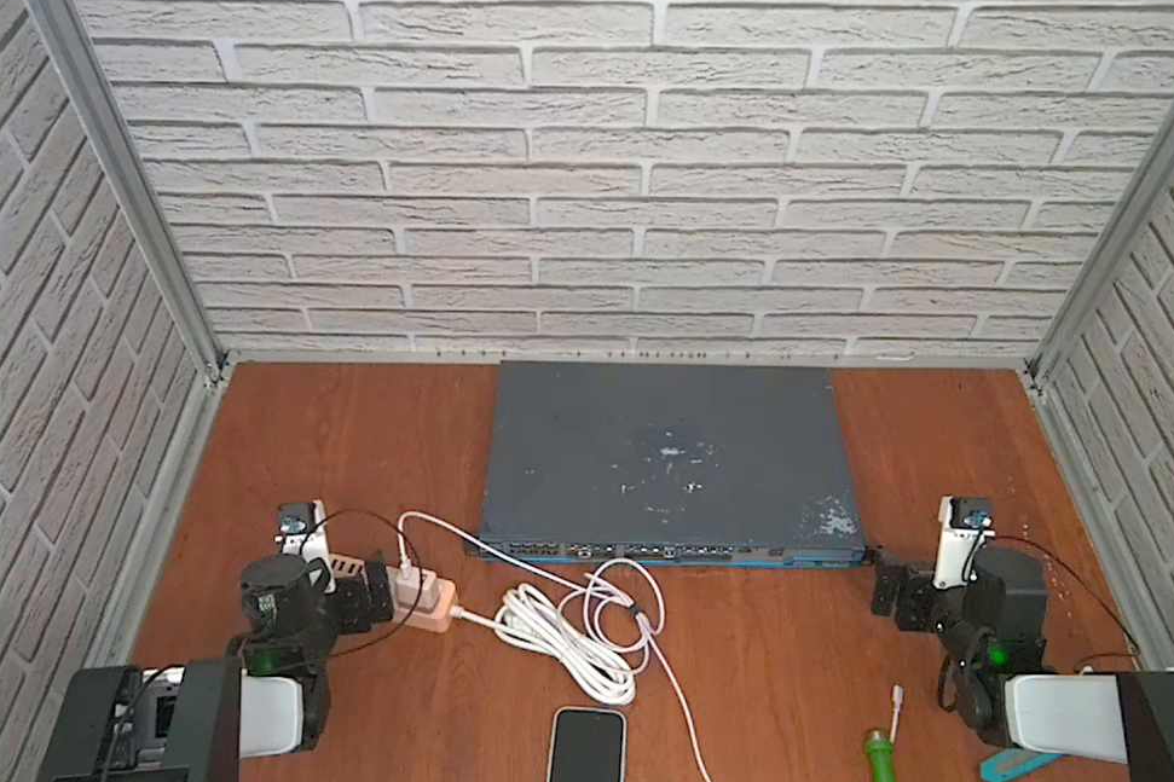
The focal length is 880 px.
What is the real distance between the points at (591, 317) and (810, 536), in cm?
43.2
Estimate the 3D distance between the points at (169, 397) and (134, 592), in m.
0.271
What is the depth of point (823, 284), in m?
1.165
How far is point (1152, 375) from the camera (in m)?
1.044
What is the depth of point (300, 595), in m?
0.754
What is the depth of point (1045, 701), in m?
0.652
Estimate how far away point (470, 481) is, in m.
1.099
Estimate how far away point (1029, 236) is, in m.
1.113
